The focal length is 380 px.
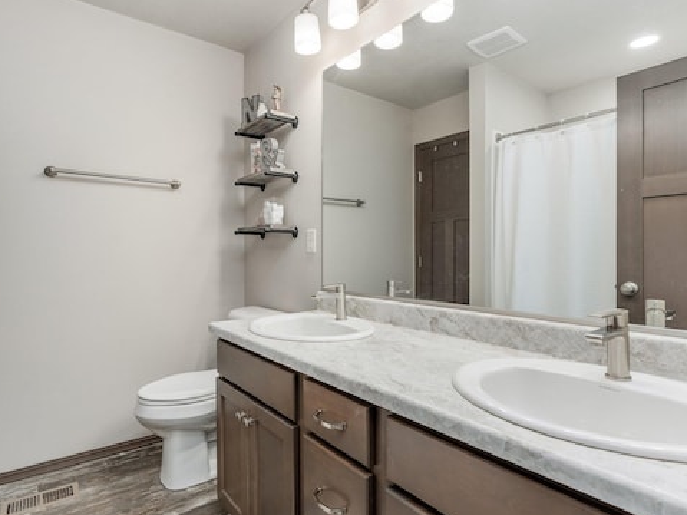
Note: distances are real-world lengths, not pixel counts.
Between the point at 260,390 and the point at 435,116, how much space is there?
3.88 ft

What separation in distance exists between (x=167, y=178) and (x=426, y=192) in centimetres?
151

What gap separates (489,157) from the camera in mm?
1324

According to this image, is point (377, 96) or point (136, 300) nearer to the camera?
point (377, 96)

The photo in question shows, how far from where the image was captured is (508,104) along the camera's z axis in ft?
4.19

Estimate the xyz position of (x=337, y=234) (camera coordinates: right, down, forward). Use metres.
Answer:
(-0.03, -0.11, 1.88)

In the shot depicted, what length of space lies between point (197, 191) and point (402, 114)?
134 centimetres

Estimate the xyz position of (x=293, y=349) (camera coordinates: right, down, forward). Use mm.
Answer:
(-156, 278, 1154)

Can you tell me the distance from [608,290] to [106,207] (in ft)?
7.28

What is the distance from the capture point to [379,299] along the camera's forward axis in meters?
1.67

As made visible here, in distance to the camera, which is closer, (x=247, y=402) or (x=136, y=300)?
(x=247, y=402)

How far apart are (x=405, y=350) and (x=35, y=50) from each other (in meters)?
2.22

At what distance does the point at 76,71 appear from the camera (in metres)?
1.89

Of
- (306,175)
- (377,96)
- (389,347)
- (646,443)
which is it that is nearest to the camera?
(646,443)

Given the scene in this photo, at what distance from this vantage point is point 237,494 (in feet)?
4.58

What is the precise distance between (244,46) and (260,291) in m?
1.56

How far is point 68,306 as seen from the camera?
1891 millimetres

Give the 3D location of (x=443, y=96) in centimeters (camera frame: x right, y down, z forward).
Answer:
(37, -60, 144)

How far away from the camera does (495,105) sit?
4.28 feet

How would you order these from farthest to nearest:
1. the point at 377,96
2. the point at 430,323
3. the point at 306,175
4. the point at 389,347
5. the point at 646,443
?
the point at 306,175 → the point at 377,96 → the point at 430,323 → the point at 389,347 → the point at 646,443

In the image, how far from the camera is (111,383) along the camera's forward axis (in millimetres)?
2016

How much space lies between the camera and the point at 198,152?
229 centimetres
